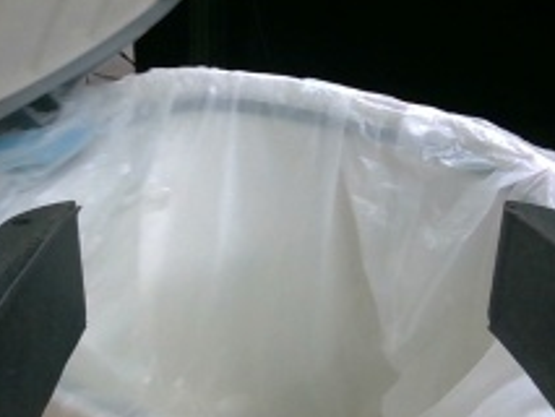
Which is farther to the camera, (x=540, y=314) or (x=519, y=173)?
(x=519, y=173)

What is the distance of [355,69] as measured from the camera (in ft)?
3.810

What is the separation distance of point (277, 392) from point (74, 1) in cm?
22.6

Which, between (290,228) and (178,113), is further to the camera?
(290,228)

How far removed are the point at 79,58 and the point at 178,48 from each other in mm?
1271

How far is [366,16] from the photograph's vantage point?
1088mm

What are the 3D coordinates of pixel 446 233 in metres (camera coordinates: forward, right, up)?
(0.250, 0.073, -0.011)

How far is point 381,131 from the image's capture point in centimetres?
25.7

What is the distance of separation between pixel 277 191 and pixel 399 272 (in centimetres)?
7.0

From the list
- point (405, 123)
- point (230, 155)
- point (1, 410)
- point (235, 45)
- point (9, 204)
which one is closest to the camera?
point (1, 410)

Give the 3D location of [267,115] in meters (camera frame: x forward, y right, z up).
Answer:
(0.273, -0.005, 0.045)

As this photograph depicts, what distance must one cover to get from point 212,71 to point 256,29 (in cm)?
110.3

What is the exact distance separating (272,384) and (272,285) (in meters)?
0.059

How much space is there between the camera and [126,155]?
0.244m

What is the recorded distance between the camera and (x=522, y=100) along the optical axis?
3.103 ft

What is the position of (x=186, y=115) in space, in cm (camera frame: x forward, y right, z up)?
(26.8, -4.4, 4.4)

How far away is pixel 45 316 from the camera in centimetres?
8.4

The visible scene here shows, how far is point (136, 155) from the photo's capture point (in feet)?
0.817

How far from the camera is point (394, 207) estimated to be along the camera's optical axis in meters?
0.266

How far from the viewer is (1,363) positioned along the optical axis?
0.230 ft

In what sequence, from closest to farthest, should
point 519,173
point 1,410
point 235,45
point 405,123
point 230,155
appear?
1. point 1,410
2. point 519,173
3. point 405,123
4. point 230,155
5. point 235,45

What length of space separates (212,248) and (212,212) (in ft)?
0.063

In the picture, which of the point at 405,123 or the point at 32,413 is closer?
the point at 32,413
